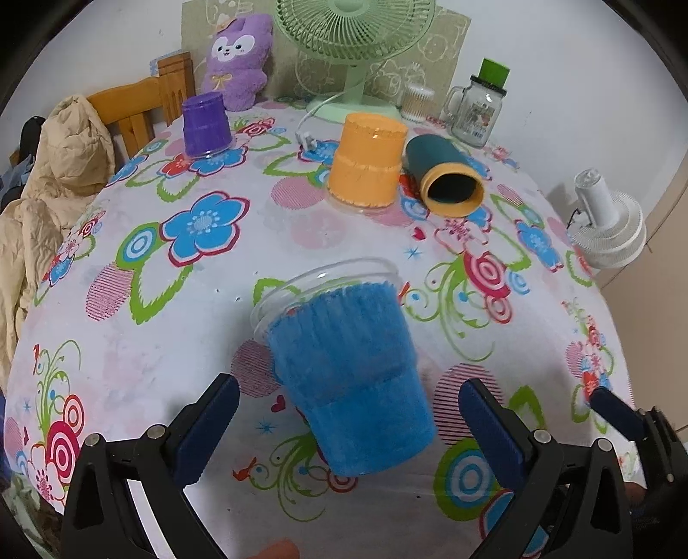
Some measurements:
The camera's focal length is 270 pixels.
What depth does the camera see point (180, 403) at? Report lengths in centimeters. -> 12.7 centimeters
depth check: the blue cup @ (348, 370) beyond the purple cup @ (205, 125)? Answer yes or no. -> no
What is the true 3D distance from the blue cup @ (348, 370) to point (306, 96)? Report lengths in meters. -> 0.595 meters
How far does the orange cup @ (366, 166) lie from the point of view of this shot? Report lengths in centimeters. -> 19.6 centimeters
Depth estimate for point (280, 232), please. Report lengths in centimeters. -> 20.7 centimeters
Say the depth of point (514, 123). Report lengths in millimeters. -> 449 millimeters
